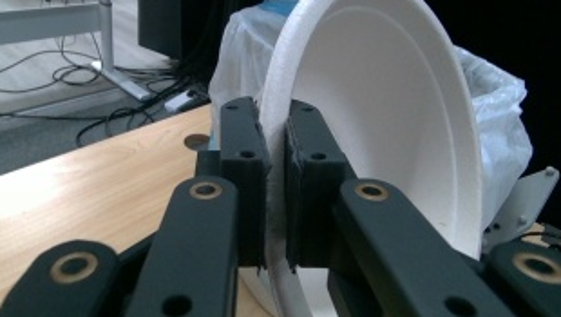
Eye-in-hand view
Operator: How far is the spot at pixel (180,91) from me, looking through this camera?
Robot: about 2.09 m
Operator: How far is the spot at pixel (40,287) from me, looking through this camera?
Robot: about 0.05 m
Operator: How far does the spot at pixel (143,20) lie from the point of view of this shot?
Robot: about 2.15 m
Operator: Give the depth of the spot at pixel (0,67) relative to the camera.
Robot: about 1.96 m
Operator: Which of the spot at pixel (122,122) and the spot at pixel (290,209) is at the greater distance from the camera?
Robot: the spot at pixel (122,122)
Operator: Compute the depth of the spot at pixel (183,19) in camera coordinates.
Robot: about 1.89 m
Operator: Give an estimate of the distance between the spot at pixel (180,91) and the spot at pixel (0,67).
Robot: about 0.99 m
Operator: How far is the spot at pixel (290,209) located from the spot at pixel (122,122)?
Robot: about 1.84 m
